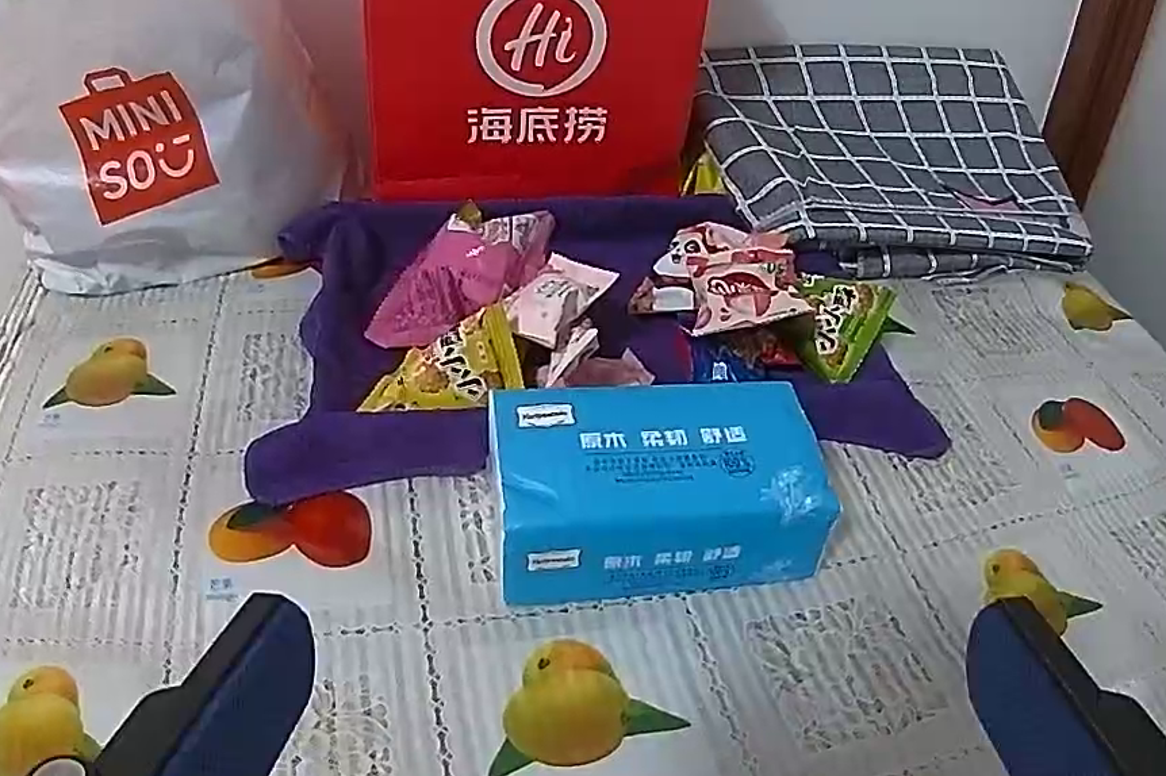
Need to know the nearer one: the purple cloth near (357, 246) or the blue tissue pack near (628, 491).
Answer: The blue tissue pack is closest.
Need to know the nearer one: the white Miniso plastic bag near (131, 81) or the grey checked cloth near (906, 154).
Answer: The white Miniso plastic bag is closest.
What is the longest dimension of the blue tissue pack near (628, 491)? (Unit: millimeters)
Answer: It's 148 millimeters long.
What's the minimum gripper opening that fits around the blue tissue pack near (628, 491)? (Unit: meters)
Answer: It measures about 0.099 meters.
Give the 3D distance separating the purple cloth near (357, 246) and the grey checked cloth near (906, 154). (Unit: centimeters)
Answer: Just about 44.6 centimeters.
